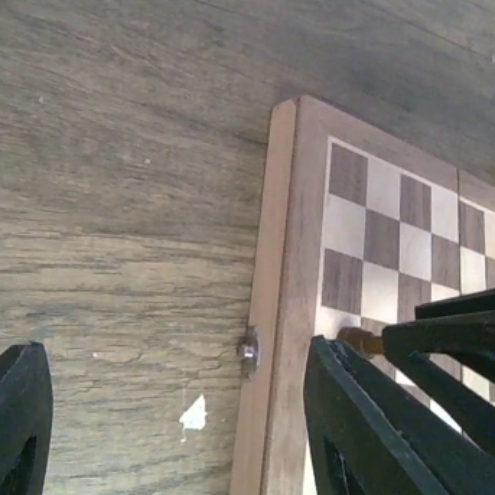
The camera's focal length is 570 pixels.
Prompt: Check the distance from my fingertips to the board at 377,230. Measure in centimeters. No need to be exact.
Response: 26 centimeters

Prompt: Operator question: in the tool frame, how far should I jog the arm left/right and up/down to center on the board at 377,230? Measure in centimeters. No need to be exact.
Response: 12 centimeters right and 10 centimeters down

